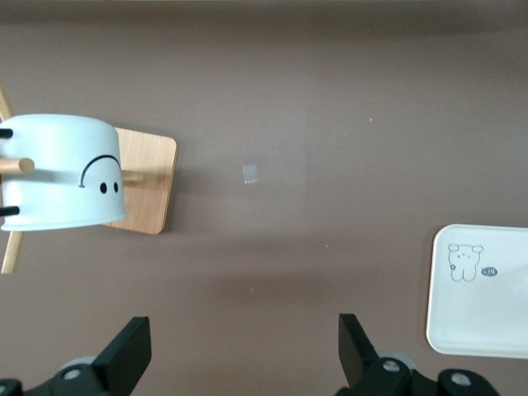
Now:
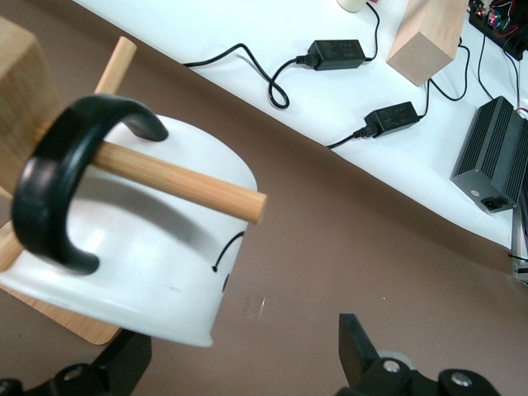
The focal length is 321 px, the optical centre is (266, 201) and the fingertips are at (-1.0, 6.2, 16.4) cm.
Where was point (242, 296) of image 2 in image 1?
[235, 167]
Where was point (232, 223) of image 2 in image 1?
[85, 156]
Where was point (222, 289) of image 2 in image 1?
[101, 192]
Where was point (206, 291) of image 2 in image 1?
[82, 198]
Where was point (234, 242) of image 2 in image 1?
[93, 166]
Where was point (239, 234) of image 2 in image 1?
[96, 159]
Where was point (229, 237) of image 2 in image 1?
[84, 165]
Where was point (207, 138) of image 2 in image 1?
[37, 119]
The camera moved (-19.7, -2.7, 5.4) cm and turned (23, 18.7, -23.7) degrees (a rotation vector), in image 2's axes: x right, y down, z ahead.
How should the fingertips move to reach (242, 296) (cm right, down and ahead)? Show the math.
Same point in image 1: (235, 167)
Lens distortion: small
With the camera's turn undone = (235, 167) rotated by (-23, -18.7, 23.7) degrees = (111, 264)
Parallax in x = 111 - 242 = -131 px
Pixels from centre = 111 - 266 = -155 px
Depth = (focal length · move right - pixels from centre · move ahead) / parallax = (321 · (-19.7) - (-155) · 5.4) / (-131) = (-6323.7 - (-837)) / (-131) = -5486.7 / (-131) = 41.9 cm
Right of the camera = (x - centre x) · depth / focal length = (242 - 266) · 41.9 / 321 = -3.1 cm
Down from the camera = (y - centre y) · depth / focal length = (296 - 201) · 41.9 / 321 = 12.4 cm
From the fingertips = (right, down, depth) - fingertips = (-3.1, 12.4, 41.9) - (-1.0, 6.2, 16.4) = (-2.1, 6.2, 25.5) cm
Is that point where the fingertips would close? no
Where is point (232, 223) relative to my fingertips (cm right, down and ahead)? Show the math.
Same point in image 1: (85, 156)
Lens distortion: small
With the camera's turn undone = (85, 156) rotated by (-23, -18.7, 23.7) degrees = (-63, 176)
Parallax in x = -63 - 232 = -295 px
Pixels from centre = -63 - 266 = -329 px
Depth = (focal length · move right - pixels from centre · move ahead) / parallax = (321 · (-19.7) - (-329) · 5.4) / (-295) = (-6323.7 - (-1776.6)) / (-295) = -4547.1 / (-295) = 15.4 cm
Right of the camera = (x - centre x) · depth / focal length = (232 - 266) · 15.4 / 321 = -1.6 cm
Down from the camera = (y - centre y) · depth / focal length = (223 - 201) · 15.4 / 321 = 1.1 cm
From the fingertips = (right, down, depth) - fingertips = (-1.6, 1.1, 15.4) - (-1.0, 6.2, 16.4) = (-0.6, -5.1, -1.0) cm
Is that point where the fingertips would close? no
